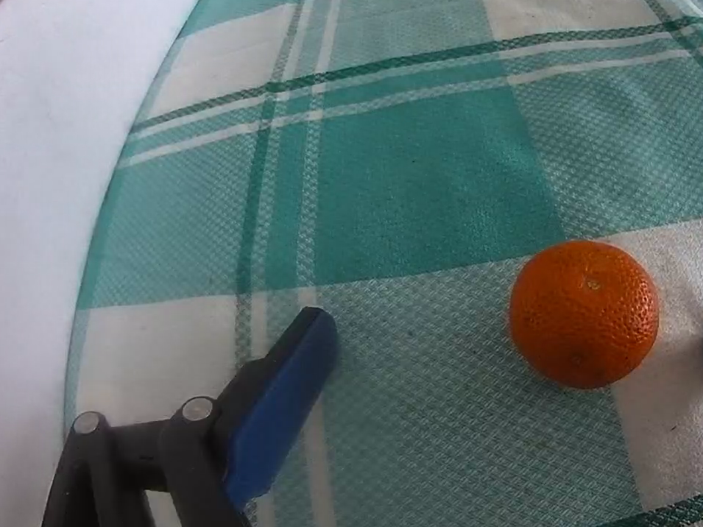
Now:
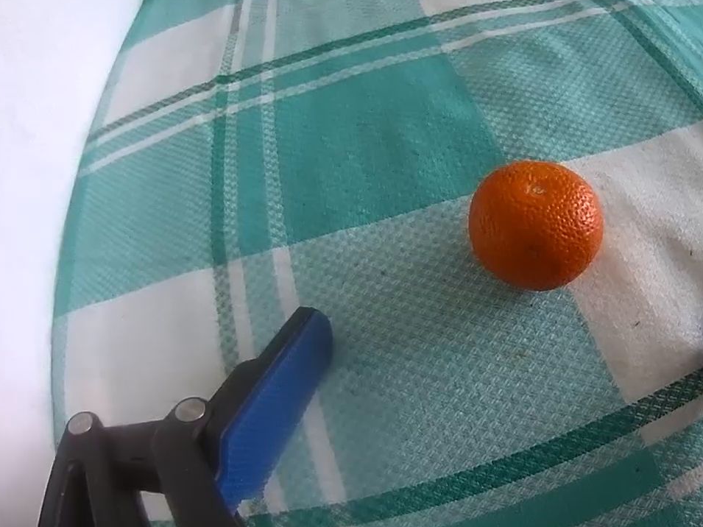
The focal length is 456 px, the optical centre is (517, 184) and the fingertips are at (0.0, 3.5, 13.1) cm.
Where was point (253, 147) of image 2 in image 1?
[294, 169]
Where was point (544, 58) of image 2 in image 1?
[617, 105]
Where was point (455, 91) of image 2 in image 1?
[515, 134]
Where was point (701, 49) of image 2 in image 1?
out of view
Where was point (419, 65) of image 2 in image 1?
[480, 98]
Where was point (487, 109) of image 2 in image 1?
[548, 159]
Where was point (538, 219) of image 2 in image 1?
[589, 323]
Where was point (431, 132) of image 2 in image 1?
[482, 180]
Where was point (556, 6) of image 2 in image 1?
[637, 43]
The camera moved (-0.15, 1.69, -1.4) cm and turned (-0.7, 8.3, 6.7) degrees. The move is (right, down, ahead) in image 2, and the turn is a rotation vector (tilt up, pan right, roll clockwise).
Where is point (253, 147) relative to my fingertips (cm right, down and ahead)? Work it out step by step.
In image 1: (294, 169)
Lens distortion: too large to triangulate
Depth by eye ≈ 14.6 cm
Right of the camera ≈ -9.6 cm
Down from the camera ≈ -1.3 cm
Offset = (right, down, depth) - fingertips = (-9.6, -1.3, 14.6) - (0.0, 3.5, 13.1) = (-9.6, -4.8, 1.5) cm
Between the fingers? no
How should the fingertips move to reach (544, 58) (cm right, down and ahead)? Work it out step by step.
In image 1: (617, 105)
Lens distortion: small
Corrected for the turn = (617, 105) rotated by (0.7, -8.3, -6.7) degrees = (540, 94)
Parallax in y = 94 - 58 = 36 px
Pixels from centre = 94 - 184 = -90 px
Depth = (focal length · move down - pixels from centre · move ahead) / parallax = (456 · 1.69 - (-90) · (-1.4)) / 36 = (770.64 - 126) / 36 = 644.64 / 36 = 17.9 cm
Right of the camera ≈ 1.1 cm
Down from the camera ≈ -5.1 cm
Offset = (right, down, depth) - fingertips = (1.1, -5.1, 17.9) - (0.0, 3.5, 13.1) = (1.1, -8.6, 4.8) cm
Between the fingers? no
